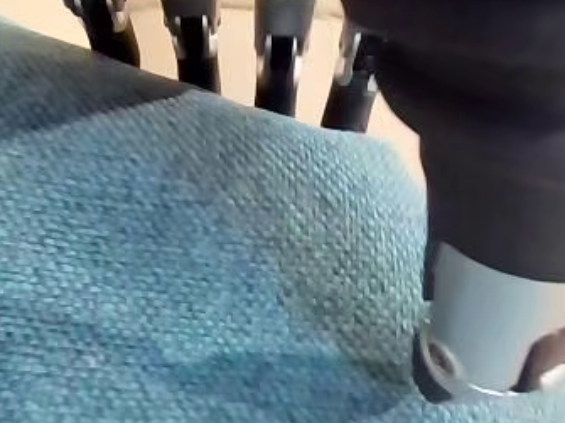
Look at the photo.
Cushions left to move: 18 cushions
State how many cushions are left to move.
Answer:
18 cushions
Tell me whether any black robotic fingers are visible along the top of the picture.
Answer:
Yes, several black fingers are visible along the top.
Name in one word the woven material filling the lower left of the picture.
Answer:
Fabric
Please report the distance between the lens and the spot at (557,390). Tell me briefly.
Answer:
The camera is 0.132m from the spot at (557,390).
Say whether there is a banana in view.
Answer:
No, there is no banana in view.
